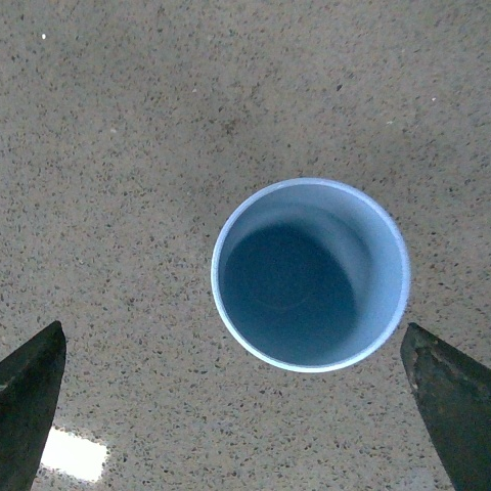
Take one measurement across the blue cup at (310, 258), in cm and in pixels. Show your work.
Real span ≈ 7.6 cm
Edges: (310, 178), (310, 371)
Apparent span = 371 - 178 = 193 px
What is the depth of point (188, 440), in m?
0.263
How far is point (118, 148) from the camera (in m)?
0.280
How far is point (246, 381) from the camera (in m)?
0.261
